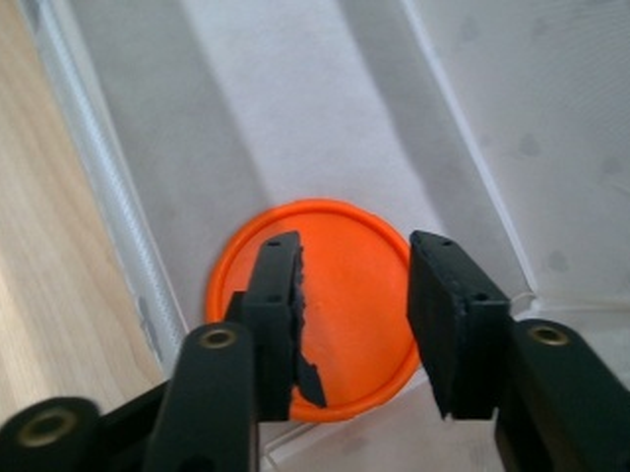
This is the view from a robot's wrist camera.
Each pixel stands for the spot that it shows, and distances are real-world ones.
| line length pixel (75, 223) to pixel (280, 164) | 14.5 centimeters |
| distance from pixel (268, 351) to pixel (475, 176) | 32.1 centimeters |
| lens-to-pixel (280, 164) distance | 32.1 centimeters |
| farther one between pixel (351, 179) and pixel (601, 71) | pixel (351, 179) |
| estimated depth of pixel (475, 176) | 35.7 centimeters |
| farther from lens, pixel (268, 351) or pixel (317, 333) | pixel (317, 333) |
